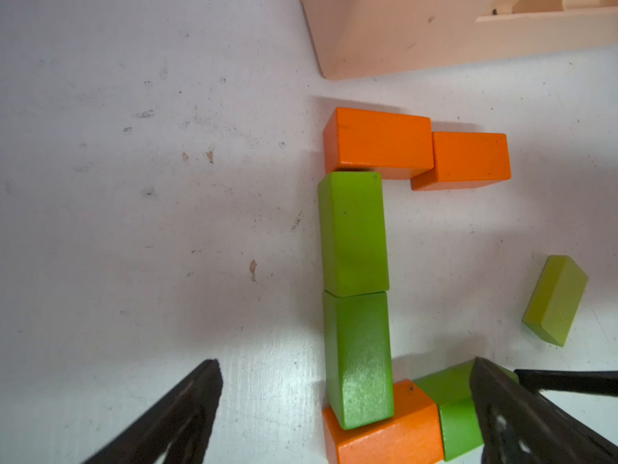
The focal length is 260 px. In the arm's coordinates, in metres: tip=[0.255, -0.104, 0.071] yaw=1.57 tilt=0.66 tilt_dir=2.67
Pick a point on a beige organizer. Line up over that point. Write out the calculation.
Beige organizer: pixel (374, 37)
Where the gripper would land: (309, 332)
Gap right in the picture ≈ 0.023 m
Gap up in the picture ≈ 0.143 m
Picture right, in the arm's axes = (cos(yaw), sin(yaw)) = (cos(1.57), sin(1.57)) = (0.001, 1.000)
Picture up, in the arm's axes = (-sin(yaw), cos(yaw)) = (-1.000, 0.001)
Move = gap right × picture right + gap up × picture up = 0.023 × (0.001, 1.000) + 0.143 × (-1.000, 0.001) = (-0.143, 0.023) m
Target = tip + move = (0.255, -0.104) + (-0.143, 0.023) = (0.112, -0.081) m
Distance to move = √((-0.143)² + 0.023²) = 0.145 m
Lined up before the move (within 0.02 m)? 0.145 ≥ 0.02, so no
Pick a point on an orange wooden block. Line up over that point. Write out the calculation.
Orange wooden block: pixel (471, 157)
Where the gripper would land: (309, 332)
Gap right in the picture ≈ 0.092 m
Gap up in the picture ≈ 0.097 m
Picture right, in the arm's axes = (cos(yaw), sin(yaw)) = (cos(1.57), sin(1.57)) = (0.001, 1.000)
Picture up, in the arm's axes = (-sin(yaw), cos(yaw)) = (-1.000, 0.001)
Move = gap right × picture right + gap up × picture up = 0.092 × (0.001, 1.000) + 0.097 × (-1.000, 0.001) = (-0.097, 0.092) m
Target = tip + move = (0.255, -0.104) + (-0.097, 0.092) = (0.158, -0.012) m
Distance to move = √((-0.097)² + 0.092²) = 0.134 m
Lined up before the move (within 0.02 m)? 0.134 ≥ 0.02, so no
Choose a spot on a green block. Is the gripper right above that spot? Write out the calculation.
Green block: pixel (350, 192)
Where the gripper would land: (309, 332)
Gap right in the picture ≈ 0.015 m
Gap up in the picture ≈ 0.071 m
Picture right, in the arm's axes = (cos(yaw), sin(yaw)) = (cos(1.57), sin(1.57)) = (0.001, 1.000)
Picture up, in the arm's axes = (-sin(yaw), cos(yaw)) = (-1.000, 0.001)
Move = gap right × picture right + gap up × picture up = 0.015 × (0.001, 1.000) + 0.071 × (-1.000, 0.001) = (-0.071, 0.015) m
Target = tip + move = (0.255, -0.104) + (-0.071, 0.015) = (0.184, -0.089) m
Distance to move = √((-0.071)² + 0.015²) = 0.073 m
Lined up (within 0.02 m)? 0.073 ≥ 0.02, so no
